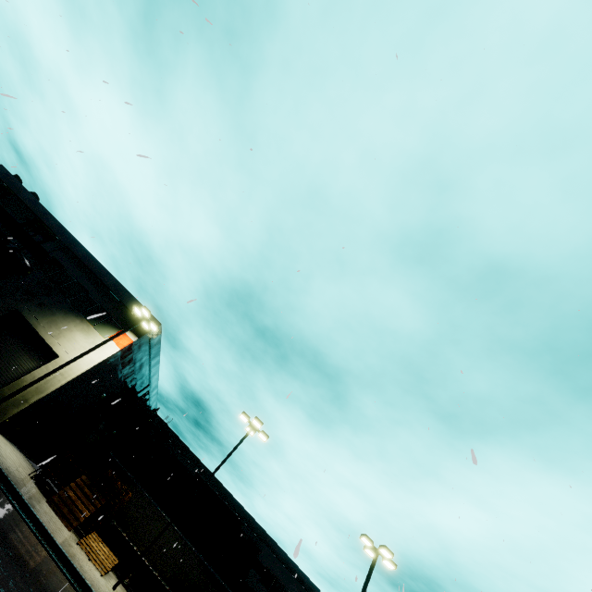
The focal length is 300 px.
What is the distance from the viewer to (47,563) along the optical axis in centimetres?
956

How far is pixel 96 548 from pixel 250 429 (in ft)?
30.3

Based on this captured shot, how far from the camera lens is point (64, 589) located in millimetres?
9188

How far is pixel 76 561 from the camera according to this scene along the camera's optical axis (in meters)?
11.5

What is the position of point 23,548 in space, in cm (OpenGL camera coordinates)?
(-796, -739, -865)

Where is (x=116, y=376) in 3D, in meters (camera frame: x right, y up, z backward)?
(-14.87, -6.61, -24.47)

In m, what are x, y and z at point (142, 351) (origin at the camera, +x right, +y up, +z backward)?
(-13.02, -4.68, -25.17)

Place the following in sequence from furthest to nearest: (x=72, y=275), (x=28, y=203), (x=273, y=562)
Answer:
(x=273, y=562) > (x=28, y=203) > (x=72, y=275)

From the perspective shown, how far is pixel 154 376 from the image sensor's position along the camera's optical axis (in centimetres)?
3056

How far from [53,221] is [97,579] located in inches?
1051

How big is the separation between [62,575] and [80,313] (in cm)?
1730

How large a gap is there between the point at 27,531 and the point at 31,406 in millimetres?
10824

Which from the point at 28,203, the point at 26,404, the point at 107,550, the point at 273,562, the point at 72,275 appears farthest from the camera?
the point at 273,562

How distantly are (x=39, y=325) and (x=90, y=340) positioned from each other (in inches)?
137

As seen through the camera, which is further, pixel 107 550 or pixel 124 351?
pixel 124 351

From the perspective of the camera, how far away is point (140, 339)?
23.1m

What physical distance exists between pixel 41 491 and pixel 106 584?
604cm

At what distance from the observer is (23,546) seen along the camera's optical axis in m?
8.81

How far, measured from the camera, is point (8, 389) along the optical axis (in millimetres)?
18141

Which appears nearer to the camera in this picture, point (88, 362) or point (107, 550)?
point (107, 550)

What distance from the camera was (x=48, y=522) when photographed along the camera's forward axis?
39.7ft

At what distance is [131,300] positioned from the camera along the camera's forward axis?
24.4m

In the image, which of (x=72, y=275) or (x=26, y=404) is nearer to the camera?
(x=26, y=404)
